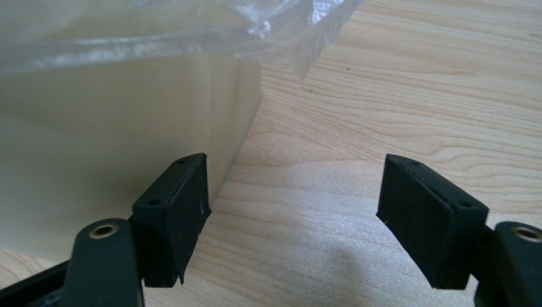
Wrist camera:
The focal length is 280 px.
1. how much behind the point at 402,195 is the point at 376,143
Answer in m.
About 0.071 m
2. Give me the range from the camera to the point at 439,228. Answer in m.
About 0.070 m
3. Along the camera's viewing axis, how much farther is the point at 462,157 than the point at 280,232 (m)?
About 0.020 m
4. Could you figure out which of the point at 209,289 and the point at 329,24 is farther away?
The point at 329,24
